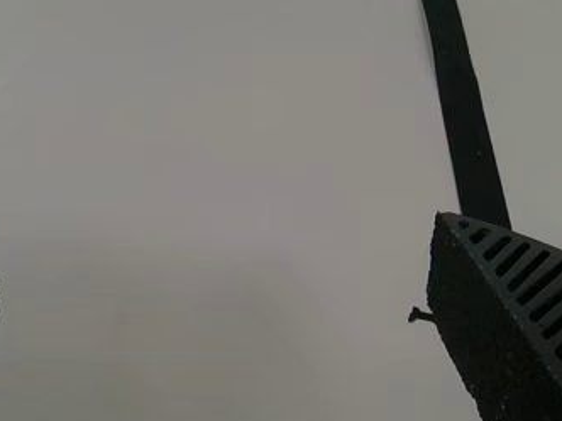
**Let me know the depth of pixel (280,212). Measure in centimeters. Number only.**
34.8

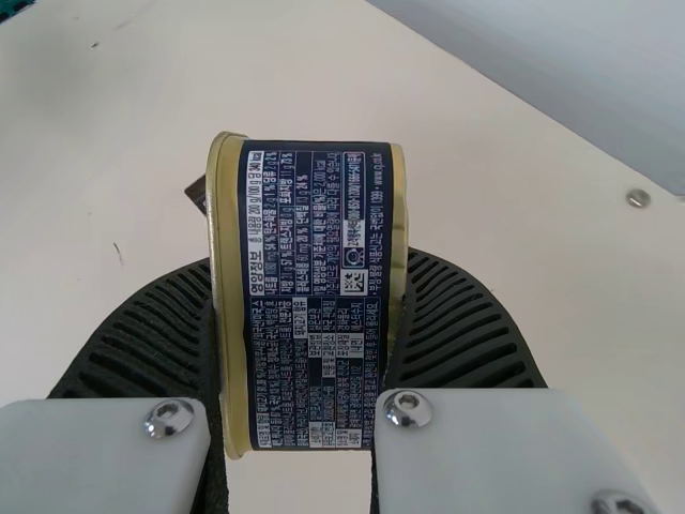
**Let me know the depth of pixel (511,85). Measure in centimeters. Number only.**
39.2

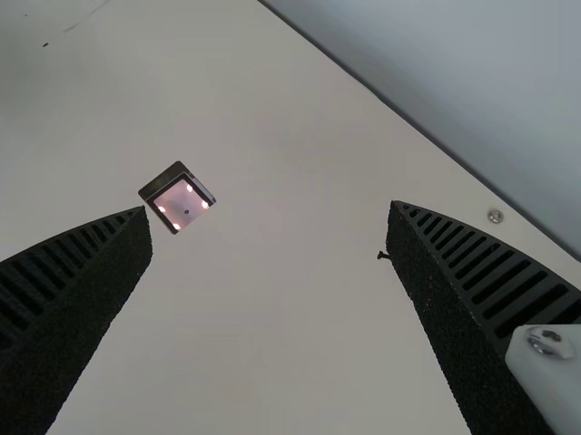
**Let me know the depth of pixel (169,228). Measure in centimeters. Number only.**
33.8

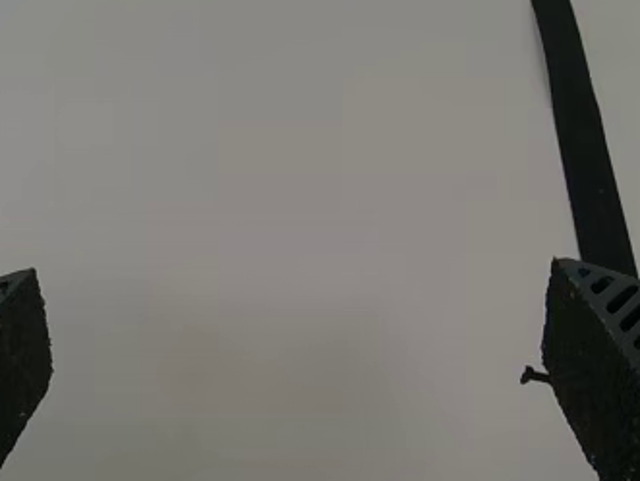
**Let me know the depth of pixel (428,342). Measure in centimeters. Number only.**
31.6

